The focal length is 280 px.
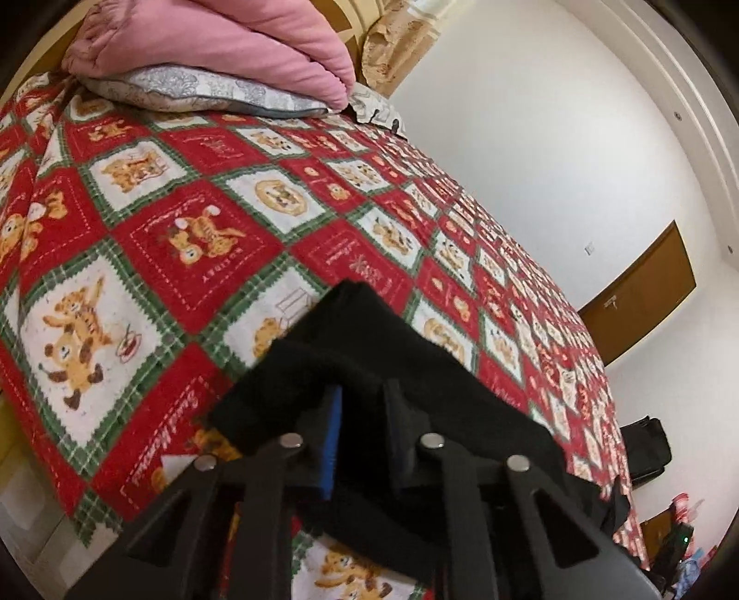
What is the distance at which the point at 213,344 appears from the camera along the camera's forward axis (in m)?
0.129

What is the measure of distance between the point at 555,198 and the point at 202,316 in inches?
97.12

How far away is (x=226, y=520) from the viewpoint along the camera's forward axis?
0.053 m

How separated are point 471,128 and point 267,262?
216.2 cm

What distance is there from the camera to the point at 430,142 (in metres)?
1.778

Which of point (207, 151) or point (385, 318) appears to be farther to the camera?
point (207, 151)

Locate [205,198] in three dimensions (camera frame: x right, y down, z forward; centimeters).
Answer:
(-11.5, -8.6, 17.4)

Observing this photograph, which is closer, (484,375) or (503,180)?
(484,375)

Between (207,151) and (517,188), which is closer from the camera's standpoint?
(207,151)

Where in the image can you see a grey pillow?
[193, 92]

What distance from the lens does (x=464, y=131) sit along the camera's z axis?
1660 mm

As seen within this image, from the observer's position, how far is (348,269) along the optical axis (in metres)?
0.220

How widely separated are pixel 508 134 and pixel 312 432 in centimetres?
231.5

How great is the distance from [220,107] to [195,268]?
0.271 m

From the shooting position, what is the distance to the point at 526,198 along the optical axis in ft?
5.938

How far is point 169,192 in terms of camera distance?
0.156 meters

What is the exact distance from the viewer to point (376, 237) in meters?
0.282

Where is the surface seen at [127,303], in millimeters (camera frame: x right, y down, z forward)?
(-122, -6, 110)

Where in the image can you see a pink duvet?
(221, 47)
